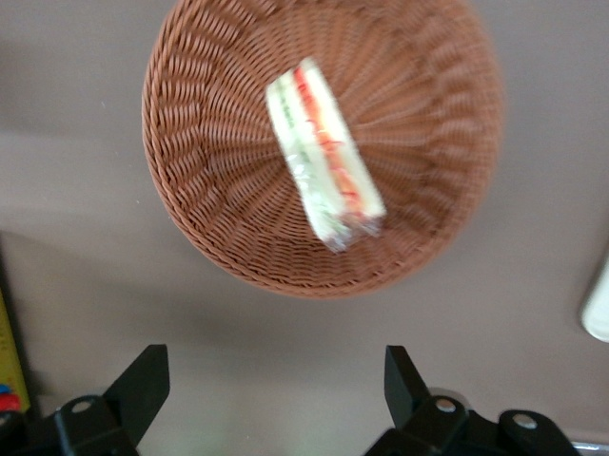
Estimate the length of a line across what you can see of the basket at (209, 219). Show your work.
Physical size ≈ 29.5 cm
Edges: (145, 149), (497, 149)
Size in the image = 497 − 145 = 352 px
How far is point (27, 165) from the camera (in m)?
0.383
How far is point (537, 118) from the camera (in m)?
0.339
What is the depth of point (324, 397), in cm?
47.9
